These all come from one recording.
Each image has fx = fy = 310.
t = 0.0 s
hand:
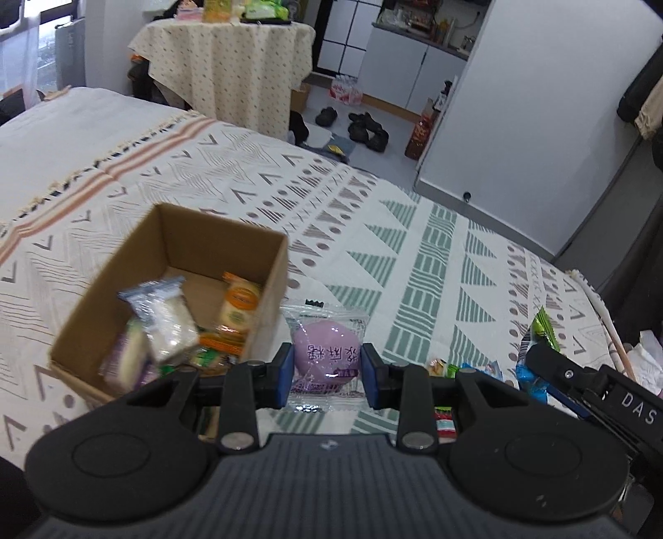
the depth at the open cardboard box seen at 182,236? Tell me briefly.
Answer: Maybe 310 mm.
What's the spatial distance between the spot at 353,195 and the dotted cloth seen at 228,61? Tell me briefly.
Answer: They're about 546 mm apart.
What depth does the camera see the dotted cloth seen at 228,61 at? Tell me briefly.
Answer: Around 659 mm.
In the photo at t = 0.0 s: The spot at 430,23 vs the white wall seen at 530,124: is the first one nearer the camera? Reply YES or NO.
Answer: NO
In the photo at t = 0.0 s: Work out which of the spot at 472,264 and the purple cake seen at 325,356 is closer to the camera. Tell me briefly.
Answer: The purple cake seen at 325,356, I think.
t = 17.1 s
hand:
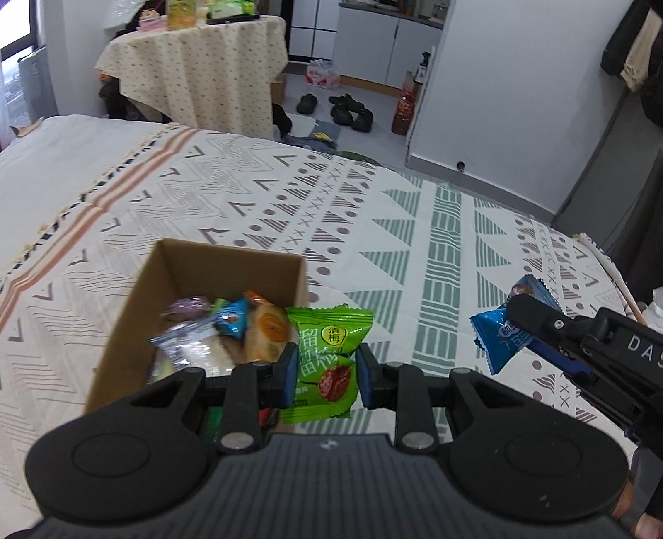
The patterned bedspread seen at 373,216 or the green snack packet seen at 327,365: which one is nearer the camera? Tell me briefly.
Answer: the green snack packet
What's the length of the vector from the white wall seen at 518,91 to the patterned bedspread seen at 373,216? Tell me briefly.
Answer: Approximately 1205 mm.
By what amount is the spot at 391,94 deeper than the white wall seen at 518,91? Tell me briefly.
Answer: 1187 mm, approximately.
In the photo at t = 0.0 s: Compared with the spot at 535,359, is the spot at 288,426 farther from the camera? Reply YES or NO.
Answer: YES
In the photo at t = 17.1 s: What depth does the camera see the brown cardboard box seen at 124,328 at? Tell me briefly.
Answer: I'd say 219 mm.
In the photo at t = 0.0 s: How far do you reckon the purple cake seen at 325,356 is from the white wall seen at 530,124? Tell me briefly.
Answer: Somewhere around 1514 mm.
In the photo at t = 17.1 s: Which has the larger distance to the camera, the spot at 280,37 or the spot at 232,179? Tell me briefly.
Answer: the spot at 280,37
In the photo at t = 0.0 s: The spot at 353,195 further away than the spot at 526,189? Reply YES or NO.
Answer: NO
